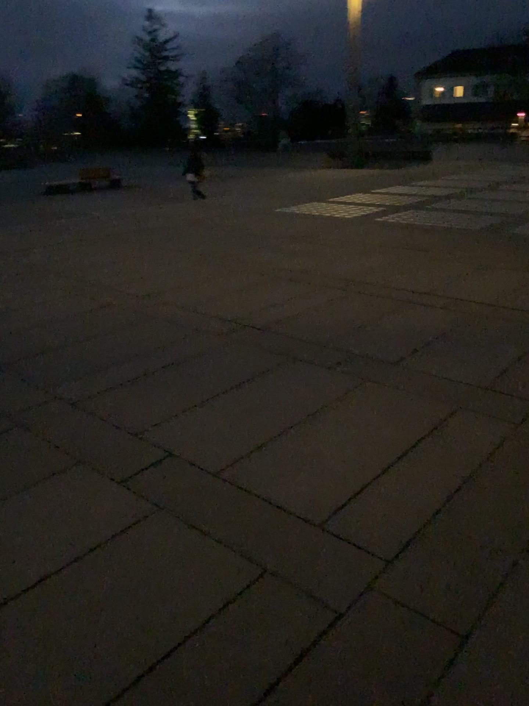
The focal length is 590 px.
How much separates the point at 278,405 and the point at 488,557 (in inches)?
73.0

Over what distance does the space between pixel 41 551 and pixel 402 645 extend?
1683mm

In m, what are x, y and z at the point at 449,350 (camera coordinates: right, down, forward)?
(1.58, 0.04, 4.99)

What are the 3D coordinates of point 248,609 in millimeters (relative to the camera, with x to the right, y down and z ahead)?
(-64, 1093, 2430)

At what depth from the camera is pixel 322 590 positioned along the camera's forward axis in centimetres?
252

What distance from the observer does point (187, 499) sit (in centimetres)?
317

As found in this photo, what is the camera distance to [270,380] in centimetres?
459

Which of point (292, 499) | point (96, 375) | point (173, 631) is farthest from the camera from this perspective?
point (96, 375)

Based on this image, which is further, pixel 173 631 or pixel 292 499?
pixel 292 499

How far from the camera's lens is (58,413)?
163 inches

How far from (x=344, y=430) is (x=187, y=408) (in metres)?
1.13

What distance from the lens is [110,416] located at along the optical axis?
161 inches

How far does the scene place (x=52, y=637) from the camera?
7.62ft

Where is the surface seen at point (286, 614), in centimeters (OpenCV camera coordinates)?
(9, 110, 240)

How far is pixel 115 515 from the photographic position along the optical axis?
304cm

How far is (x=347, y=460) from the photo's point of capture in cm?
350

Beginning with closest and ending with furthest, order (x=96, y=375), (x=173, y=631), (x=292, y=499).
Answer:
1. (x=173, y=631)
2. (x=292, y=499)
3. (x=96, y=375)

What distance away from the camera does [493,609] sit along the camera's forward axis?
7.85 ft

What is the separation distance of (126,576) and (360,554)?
3.52 ft

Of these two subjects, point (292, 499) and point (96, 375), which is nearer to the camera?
point (292, 499)

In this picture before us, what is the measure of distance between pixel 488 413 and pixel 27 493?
9.69 ft

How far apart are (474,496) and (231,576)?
54.5 inches
